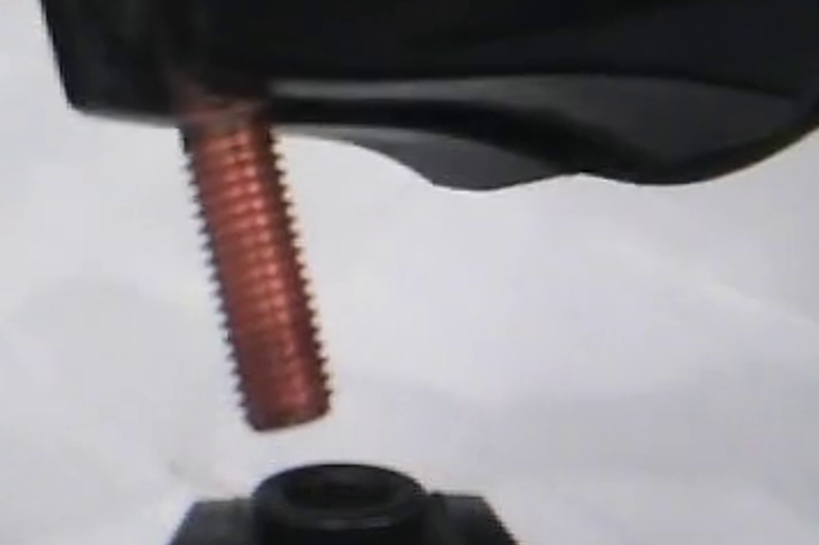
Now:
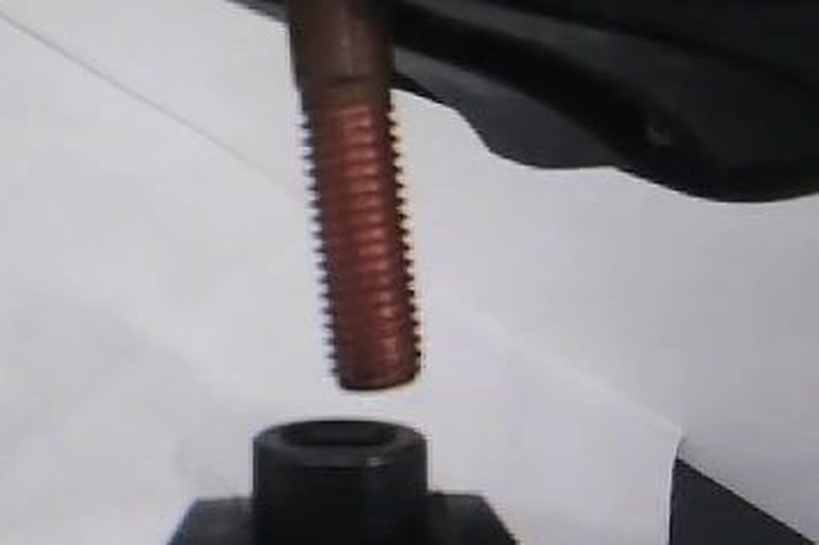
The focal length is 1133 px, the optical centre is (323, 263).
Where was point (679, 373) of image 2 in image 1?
out of view
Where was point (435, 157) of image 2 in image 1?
hidden
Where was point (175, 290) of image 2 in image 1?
[329, 255]
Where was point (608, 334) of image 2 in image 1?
[759, 249]
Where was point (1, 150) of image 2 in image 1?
[139, 140]
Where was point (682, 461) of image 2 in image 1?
out of view
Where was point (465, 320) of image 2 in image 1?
[609, 253]
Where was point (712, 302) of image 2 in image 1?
out of view
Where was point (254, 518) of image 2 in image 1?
on the gripper
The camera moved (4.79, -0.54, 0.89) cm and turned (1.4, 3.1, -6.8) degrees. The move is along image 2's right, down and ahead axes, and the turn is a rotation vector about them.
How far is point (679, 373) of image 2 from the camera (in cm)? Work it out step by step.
Match in image 1: out of view, so can't triangulate
Depth ~ 65.8 cm
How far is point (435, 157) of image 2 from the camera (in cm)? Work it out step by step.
Match in image 1: hidden, so can't triangulate
Depth ~ 66.4 cm
